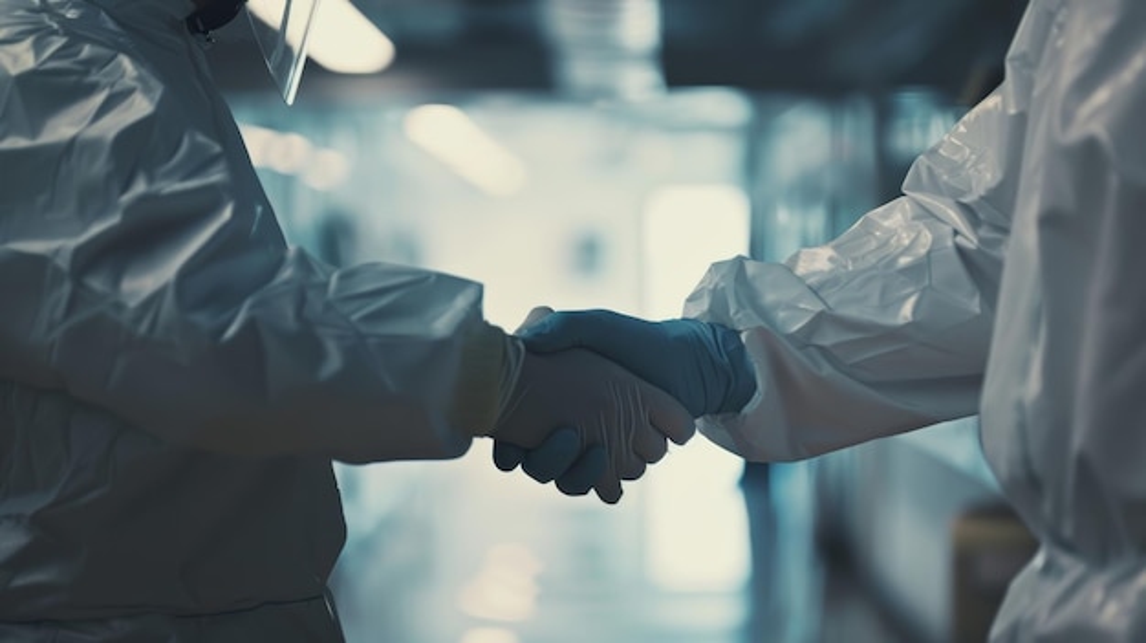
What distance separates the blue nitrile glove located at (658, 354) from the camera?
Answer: 5 ft.
